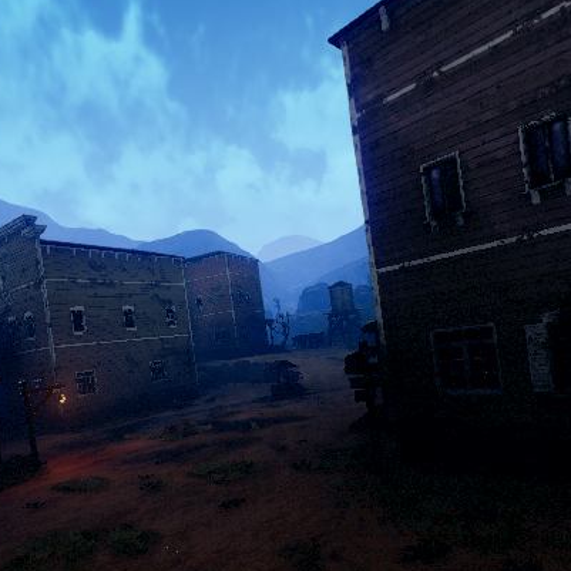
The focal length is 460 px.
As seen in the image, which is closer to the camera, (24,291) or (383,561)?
(383,561)

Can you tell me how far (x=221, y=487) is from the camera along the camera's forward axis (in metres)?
11.3

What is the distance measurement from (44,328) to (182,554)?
21.7 m

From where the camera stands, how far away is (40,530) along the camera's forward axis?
929 cm

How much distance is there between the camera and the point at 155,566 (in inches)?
285

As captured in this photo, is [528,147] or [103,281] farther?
[103,281]

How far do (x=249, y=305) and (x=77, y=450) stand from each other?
34103 millimetres

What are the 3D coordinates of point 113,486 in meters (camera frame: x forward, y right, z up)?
(12.28, -5.09, -5.94)

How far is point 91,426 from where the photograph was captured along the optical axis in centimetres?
2441

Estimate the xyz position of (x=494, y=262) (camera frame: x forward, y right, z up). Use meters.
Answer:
(10.46, 4.35, 0.38)

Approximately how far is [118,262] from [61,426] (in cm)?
1155

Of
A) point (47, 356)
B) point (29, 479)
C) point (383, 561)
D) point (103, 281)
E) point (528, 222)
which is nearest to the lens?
point (383, 561)

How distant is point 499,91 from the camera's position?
34.7ft

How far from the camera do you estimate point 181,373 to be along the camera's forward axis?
33.4 metres

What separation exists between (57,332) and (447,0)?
23.7 meters

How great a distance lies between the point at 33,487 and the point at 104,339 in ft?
52.4

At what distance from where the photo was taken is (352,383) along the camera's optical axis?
11.4 m

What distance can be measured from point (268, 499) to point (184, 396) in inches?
973

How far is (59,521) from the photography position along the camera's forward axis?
32.0 feet

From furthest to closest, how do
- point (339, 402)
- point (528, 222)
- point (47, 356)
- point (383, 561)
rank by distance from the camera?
point (47, 356) → point (339, 402) → point (528, 222) → point (383, 561)

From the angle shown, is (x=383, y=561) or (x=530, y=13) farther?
(x=530, y=13)

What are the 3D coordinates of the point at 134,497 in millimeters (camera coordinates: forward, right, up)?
(11114, -4024, -5673)

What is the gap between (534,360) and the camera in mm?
9843
